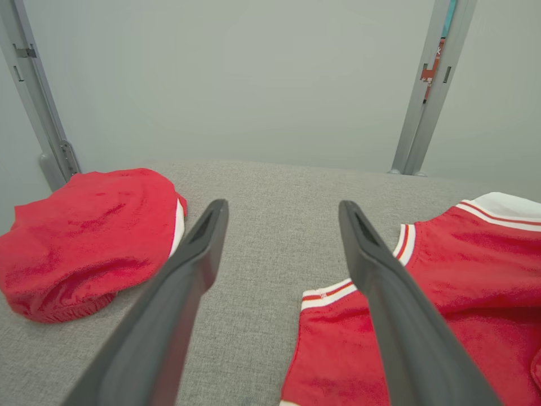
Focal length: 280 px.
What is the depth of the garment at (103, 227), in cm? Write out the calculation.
Actual size ≈ 16.2 cm
Edge pixels: (2, 292), (172, 185)
Apparent size = sqrt((172 - 2)^2 + (292 - 185)^2) = 201 px
Depth = focal length * actual size / apparent size = 280 * 16.2 / 201 = 22.6 cm
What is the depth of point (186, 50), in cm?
63.7
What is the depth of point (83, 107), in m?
0.75
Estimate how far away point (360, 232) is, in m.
0.09
